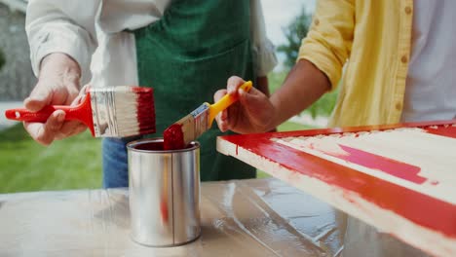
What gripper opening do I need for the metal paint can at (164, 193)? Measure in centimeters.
8.8 centimeters

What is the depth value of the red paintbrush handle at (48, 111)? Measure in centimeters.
93.6 centimeters

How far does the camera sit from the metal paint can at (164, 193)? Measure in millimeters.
851 millimeters

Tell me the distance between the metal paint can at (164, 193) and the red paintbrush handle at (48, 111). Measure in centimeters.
21.3 centimeters

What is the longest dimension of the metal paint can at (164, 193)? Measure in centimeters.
13.5 centimeters

